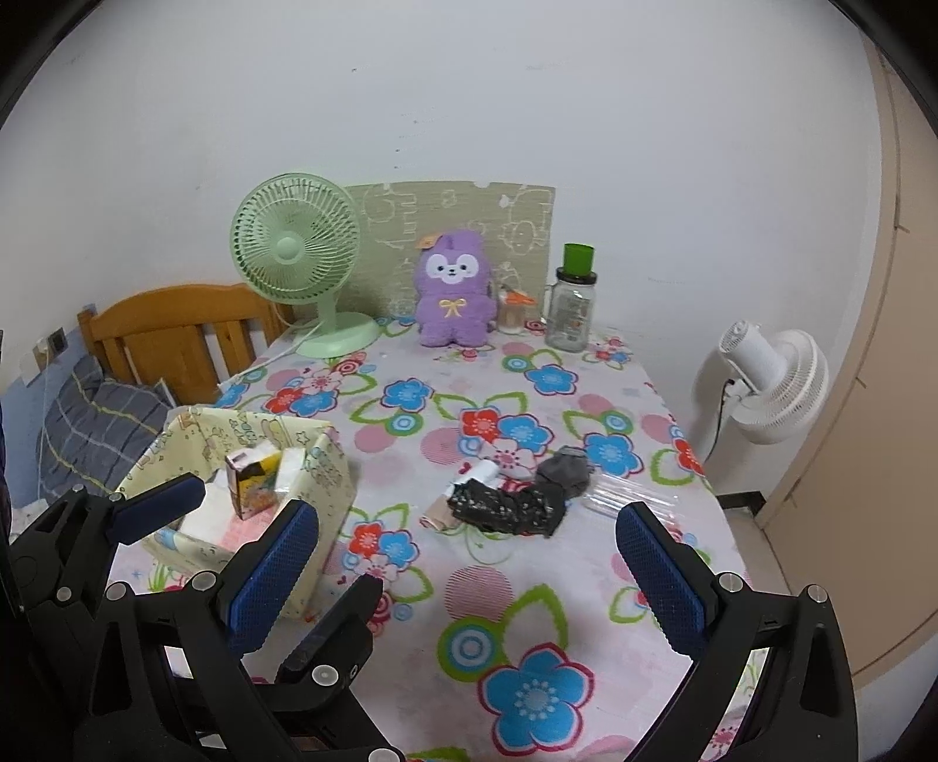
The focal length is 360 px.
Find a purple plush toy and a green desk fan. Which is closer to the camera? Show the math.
Purple plush toy: at (451, 276), depth ≈ 60.6 cm
Green desk fan: at (294, 228), depth ≈ 44.2 cm
Depths: 44.2 < 60.6
Closer to the camera: green desk fan
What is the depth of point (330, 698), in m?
0.061
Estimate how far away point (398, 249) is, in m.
0.678
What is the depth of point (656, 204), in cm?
58.3
